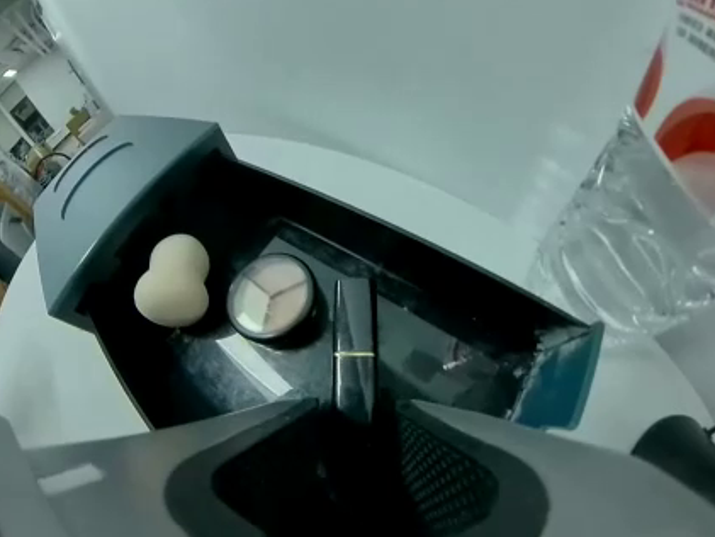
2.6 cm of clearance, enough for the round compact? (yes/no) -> no
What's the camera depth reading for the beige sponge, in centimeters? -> 11.6
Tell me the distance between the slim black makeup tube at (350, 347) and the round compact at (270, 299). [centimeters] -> 4.9
